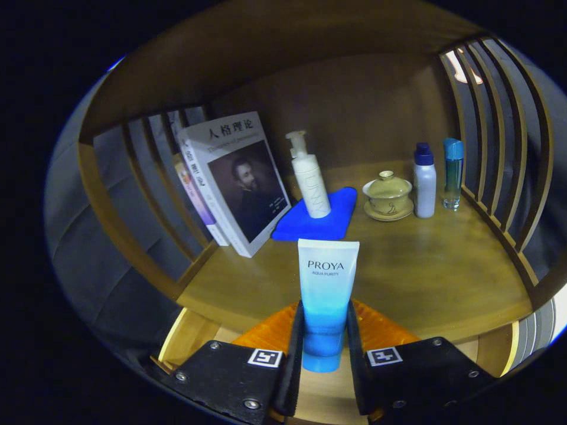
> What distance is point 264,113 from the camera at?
0.364m
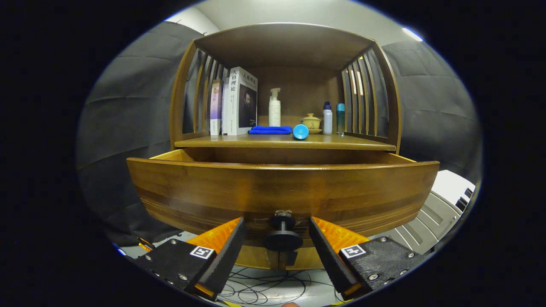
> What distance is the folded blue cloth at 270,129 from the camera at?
0.433m
